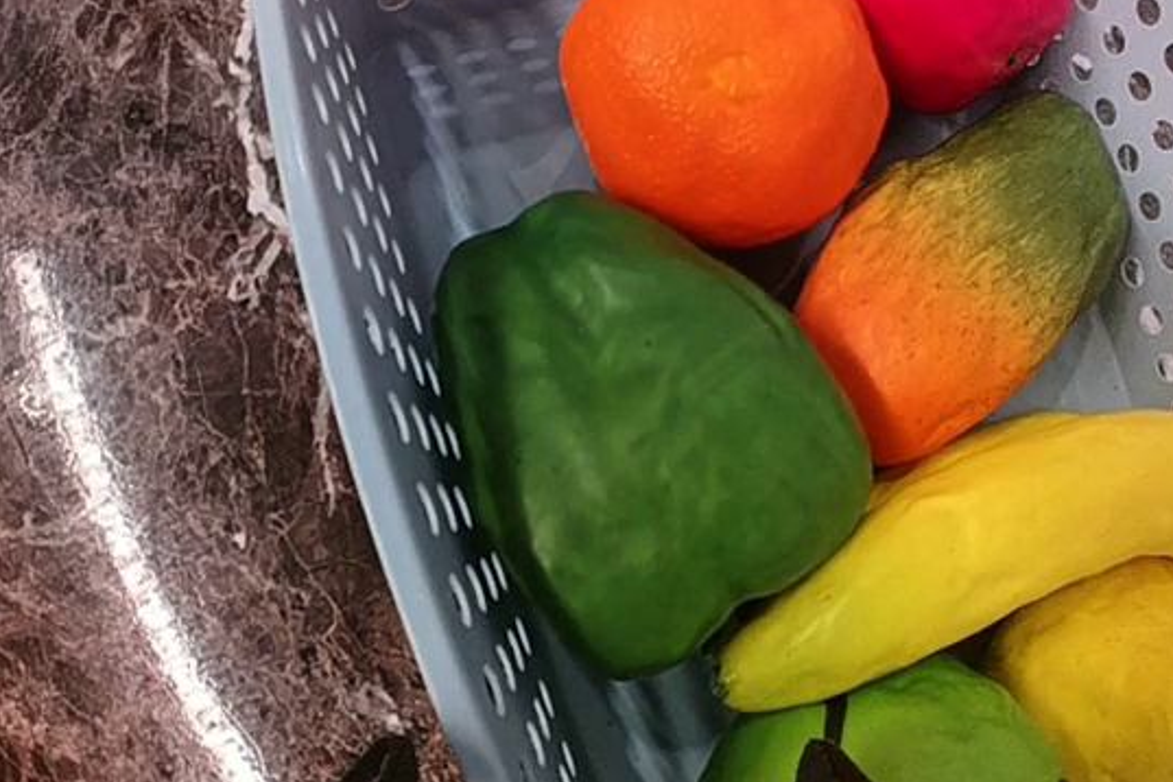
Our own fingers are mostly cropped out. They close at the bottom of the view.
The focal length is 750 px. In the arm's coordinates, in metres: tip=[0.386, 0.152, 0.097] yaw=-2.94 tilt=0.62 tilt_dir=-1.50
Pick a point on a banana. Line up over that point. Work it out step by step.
Banana: pixel (1045, 501)
Where the gripper would land: (578, 669)
Error right in the image ≈ 0.082 m
Error up in the image ≈ 0.036 m
Image right, in the arm's axes = (cos(yaw), sin(yaw)) = (cos(-2.94), sin(-2.94)) = (-0.980, -0.200)
Image up, in the arm's axes = (-sin(yaw), cos(yaw)) = (0.200, -0.980)
Move = error right · image right + error up · image up = 0.082 · (-0.980, -0.200) + 0.036 · (0.200, -0.980) = (-0.073, -0.052) m
New position = tip + move = (0.386, 0.152) + (-0.073, -0.052) = (0.313, 0.100) m
Length of the move = √((-0.073)² + (-0.052)²) = 0.090 m
Lined up already (within 0.02 m)? 0.090 ≥ 0.02, so no
